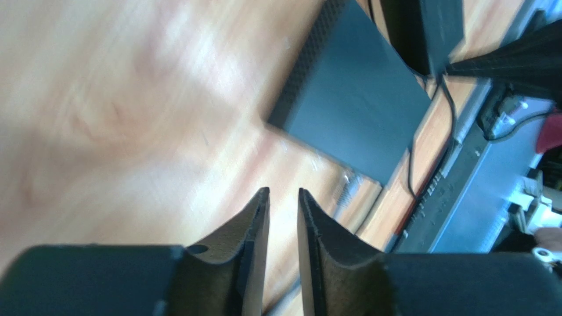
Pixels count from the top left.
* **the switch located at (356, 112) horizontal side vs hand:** Right.
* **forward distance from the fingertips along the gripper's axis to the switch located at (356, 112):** 8.8 centimetres.
